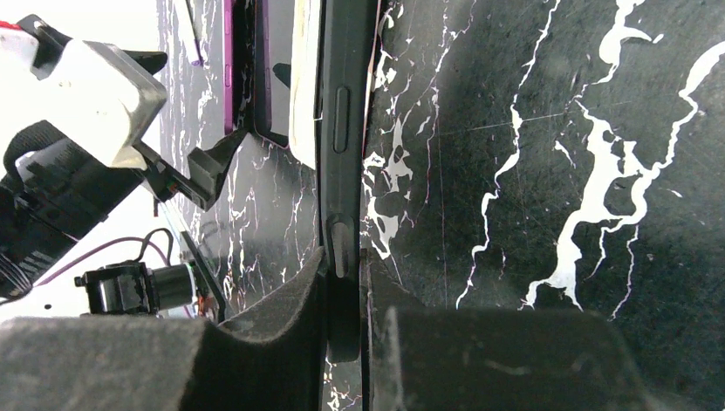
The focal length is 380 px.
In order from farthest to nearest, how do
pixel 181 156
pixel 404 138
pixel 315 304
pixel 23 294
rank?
pixel 181 156, pixel 23 294, pixel 404 138, pixel 315 304

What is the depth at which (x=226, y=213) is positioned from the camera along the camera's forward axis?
43.9 cm

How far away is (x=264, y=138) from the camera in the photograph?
0.326 m

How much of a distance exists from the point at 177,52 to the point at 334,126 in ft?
1.736

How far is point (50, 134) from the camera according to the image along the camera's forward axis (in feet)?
0.790

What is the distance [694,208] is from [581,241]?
3.4cm

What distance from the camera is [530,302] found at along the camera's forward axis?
0.494 ft

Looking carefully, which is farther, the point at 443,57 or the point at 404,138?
the point at 404,138

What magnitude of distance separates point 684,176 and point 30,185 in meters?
0.317

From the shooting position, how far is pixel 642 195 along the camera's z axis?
0.383 ft

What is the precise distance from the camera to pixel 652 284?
4.60 inches

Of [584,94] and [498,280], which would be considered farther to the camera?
[498,280]

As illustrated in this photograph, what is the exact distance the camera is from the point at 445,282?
0.185m

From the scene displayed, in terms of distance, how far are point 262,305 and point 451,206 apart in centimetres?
11.3

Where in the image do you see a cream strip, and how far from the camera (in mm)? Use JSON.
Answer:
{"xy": [302, 84], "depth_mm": 259}

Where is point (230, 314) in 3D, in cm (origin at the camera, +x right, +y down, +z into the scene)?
(-16.6, 13.7, 47.4)

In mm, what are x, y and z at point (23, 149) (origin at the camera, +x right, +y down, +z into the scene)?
(-214, -35, 238)

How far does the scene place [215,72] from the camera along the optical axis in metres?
0.413
